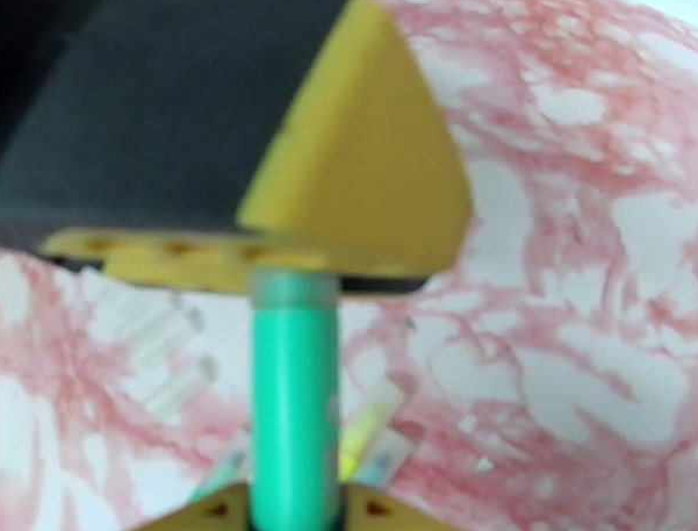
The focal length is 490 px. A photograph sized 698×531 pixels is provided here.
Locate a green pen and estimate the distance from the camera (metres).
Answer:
[294, 403], 0.071 metres

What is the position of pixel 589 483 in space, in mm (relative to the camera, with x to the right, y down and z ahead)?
(103, 90, 167)

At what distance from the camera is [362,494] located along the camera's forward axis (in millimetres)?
81

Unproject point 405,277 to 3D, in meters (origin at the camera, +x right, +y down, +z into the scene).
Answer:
(0.008, 0.002, 0.070)

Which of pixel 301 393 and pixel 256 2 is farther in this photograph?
pixel 301 393

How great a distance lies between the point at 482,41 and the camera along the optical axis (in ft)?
1.026

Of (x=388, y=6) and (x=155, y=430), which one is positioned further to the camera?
(x=388, y=6)

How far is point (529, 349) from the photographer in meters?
0.204

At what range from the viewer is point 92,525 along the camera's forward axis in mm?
201

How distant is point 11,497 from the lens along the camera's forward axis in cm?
21.8

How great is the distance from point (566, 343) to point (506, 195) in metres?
0.086

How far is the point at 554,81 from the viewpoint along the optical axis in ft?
0.915

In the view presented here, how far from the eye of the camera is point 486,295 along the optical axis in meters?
0.221

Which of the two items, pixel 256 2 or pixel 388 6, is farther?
pixel 388 6

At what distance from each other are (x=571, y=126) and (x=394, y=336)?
16.6 cm

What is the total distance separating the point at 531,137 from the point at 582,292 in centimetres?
10.0

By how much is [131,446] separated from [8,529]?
0.119 m

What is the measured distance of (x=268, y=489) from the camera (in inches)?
2.73
